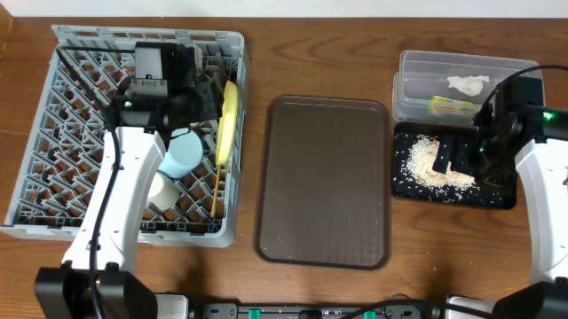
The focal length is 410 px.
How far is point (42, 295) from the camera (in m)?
0.398
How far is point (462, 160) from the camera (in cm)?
67.6
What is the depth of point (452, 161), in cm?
67.5
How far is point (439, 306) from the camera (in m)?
0.704
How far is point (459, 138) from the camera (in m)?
0.686
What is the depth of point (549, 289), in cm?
39.6
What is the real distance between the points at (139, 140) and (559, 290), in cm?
47.9
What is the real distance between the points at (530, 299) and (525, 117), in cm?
22.4
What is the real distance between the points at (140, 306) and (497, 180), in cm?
57.3
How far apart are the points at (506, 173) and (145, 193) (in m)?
0.568
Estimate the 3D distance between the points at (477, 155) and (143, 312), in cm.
53.3
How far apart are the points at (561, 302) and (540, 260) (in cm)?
5.8
